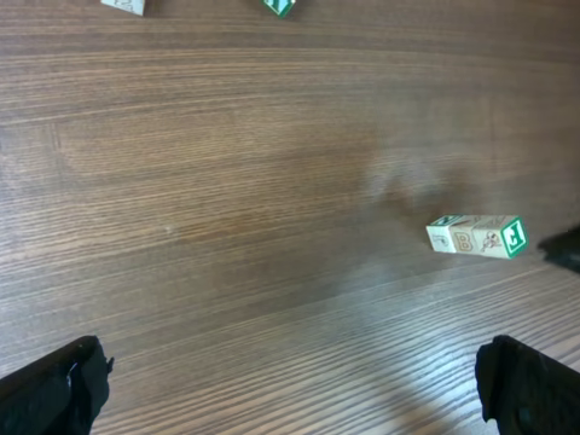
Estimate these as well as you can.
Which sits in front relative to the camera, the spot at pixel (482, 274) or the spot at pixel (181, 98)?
spot at pixel (181, 98)
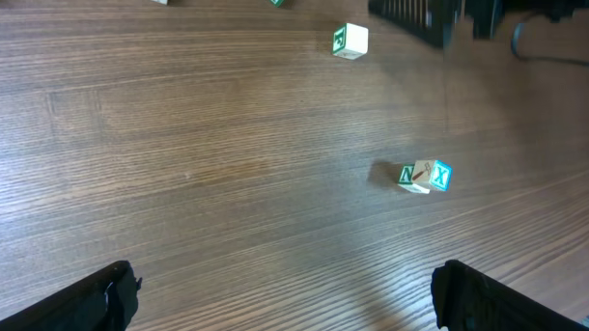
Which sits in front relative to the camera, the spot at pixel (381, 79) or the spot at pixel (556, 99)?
spot at pixel (381, 79)
